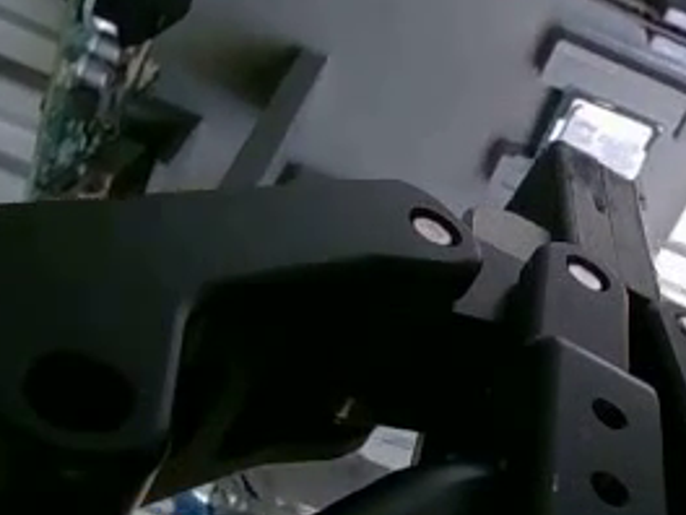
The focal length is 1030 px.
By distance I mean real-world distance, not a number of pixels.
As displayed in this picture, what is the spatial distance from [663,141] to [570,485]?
0.977 feet

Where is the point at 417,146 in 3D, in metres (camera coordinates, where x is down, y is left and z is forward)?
(-0.040, -0.028, 0.377)

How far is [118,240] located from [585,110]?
0.281 meters

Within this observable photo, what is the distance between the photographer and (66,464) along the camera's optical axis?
6.8 centimetres

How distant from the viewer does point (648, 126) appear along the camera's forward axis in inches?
13.63

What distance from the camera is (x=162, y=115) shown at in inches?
15.14

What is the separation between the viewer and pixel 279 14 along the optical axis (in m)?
0.359

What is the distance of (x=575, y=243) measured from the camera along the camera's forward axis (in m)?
0.127

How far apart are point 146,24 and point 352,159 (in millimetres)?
101

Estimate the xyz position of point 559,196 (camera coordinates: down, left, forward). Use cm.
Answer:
(-0.8, -3.0, 14.0)

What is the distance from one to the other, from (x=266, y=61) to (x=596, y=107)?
0.116 meters

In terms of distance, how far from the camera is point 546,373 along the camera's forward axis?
0.305 feet

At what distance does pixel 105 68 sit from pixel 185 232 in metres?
0.230

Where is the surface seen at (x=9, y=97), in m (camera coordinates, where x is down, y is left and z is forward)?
(-0.059, 0.121, 0.405)

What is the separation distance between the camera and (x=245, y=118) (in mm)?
383

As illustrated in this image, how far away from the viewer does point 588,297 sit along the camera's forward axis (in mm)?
112

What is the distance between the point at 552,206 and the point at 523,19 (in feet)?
0.722

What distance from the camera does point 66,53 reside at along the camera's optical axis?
30.0 centimetres
